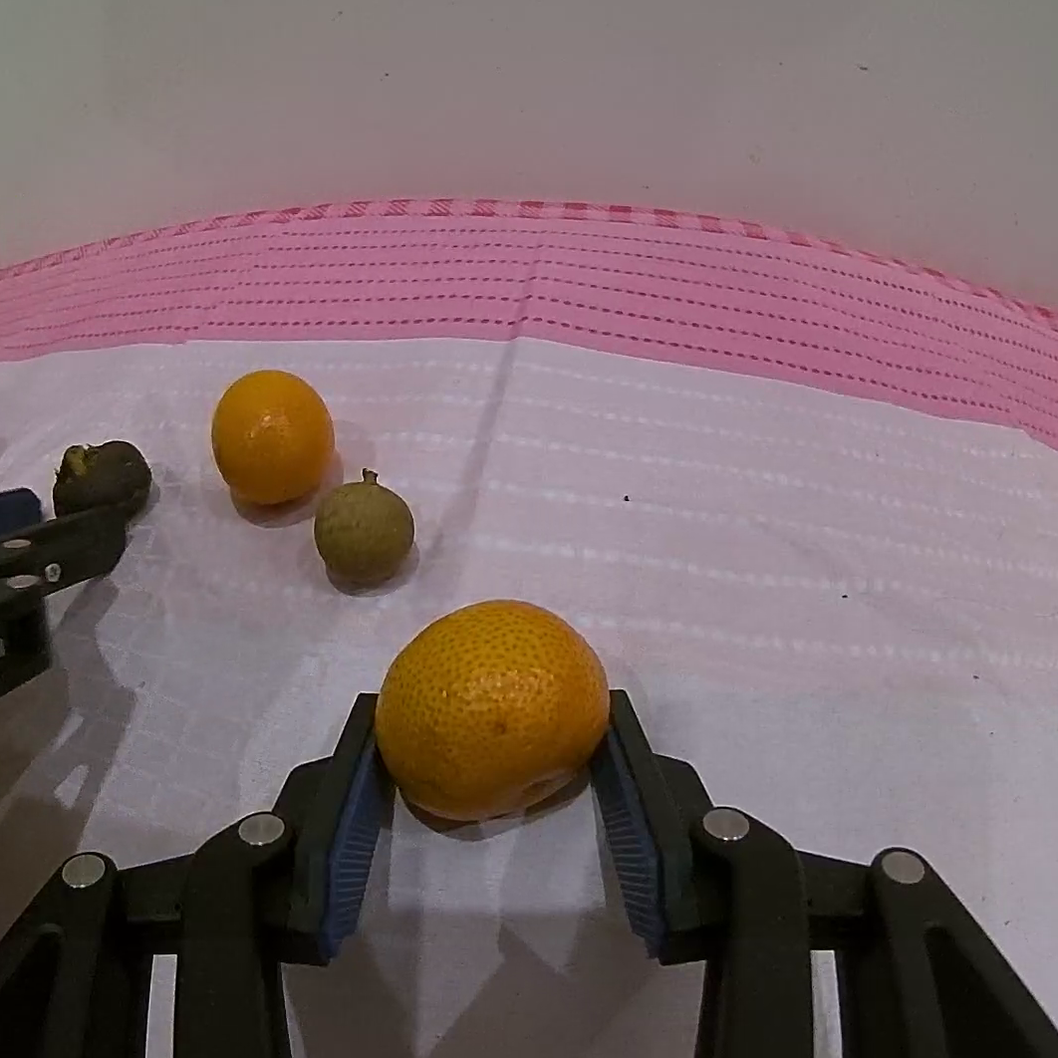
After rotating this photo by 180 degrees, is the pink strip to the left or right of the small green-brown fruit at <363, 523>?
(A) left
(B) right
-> (A) left
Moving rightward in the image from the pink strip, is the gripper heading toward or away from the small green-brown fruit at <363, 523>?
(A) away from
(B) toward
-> (A) away from
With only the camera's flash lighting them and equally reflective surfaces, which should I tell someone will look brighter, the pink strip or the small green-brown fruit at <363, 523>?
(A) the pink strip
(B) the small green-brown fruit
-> (B) the small green-brown fruit
